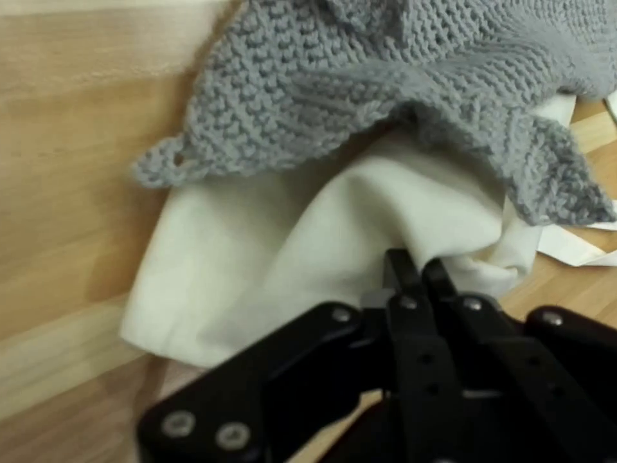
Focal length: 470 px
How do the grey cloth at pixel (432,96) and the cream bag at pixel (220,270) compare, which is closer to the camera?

grey cloth

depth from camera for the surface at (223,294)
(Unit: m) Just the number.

0.194

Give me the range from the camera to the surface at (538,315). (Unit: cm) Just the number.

11.9

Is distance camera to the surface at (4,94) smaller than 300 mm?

Yes.

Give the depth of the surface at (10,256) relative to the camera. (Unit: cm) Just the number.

17.0

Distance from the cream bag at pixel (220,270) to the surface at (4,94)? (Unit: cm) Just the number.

9.7

